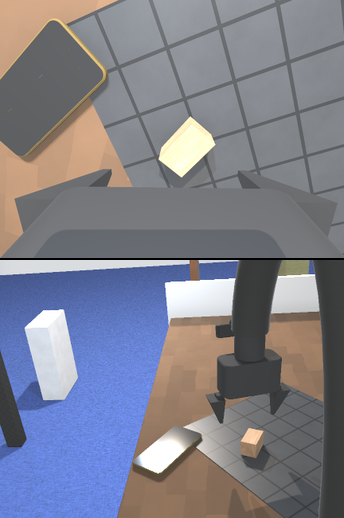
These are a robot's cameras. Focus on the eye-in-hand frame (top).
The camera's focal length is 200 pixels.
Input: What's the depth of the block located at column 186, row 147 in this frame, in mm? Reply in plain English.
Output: The depth of the block located at column 186, row 147 is 183 millimetres.
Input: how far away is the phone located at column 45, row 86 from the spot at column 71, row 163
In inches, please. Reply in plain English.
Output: The direct distance between the spot at column 71, row 163 and the phone located at column 45, row 86 works out to 3.6 inches.
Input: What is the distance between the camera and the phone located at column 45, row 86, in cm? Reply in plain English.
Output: The distance between the lens and the phone located at column 45, row 86 is 19.4 centimetres.
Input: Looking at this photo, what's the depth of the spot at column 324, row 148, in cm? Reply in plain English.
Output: The spot at column 324, row 148 appears at a camera distance of 20.9 centimetres.
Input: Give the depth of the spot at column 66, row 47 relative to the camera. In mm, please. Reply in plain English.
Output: The spot at column 66, row 47 appears at a camera distance of 182 millimetres.
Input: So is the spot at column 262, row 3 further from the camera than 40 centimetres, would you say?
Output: no
